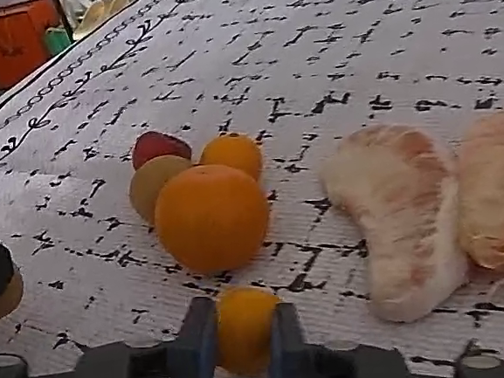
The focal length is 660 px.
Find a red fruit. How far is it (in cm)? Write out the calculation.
Position in the image: (154, 144)
Opposite edges: (132, 152), (184, 142)
Size in pixels = √((184 - 132)² + (152 - 142)²) = 53 px
True size ≈ 2.2 cm
Depth = focal length · true size / size in pixels = 660 · 2.2 / 53 = 27.4 cm
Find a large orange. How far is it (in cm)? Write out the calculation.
Position in the image: (212, 210)
Opposite edges: (154, 219), (268, 219)
Size in pixels = 268 - 154 = 114 px
True size ≈ 3.8 cm
Depth = focal length · true size / size in pixels = 660 · 3.8 / 114 = 22.0 cm
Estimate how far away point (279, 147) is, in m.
0.274
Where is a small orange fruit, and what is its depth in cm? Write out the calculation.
Position in the image: (241, 309)
Opposite edges: (248, 287), (248, 374)
Size in pixels = 374 - 287 = 87 px
True size ≈ 1.7 cm
Depth = focal length · true size / size in pixels = 660 · 1.7 / 87 = 12.9 cm
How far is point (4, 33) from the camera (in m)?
2.441
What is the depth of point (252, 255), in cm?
21.4
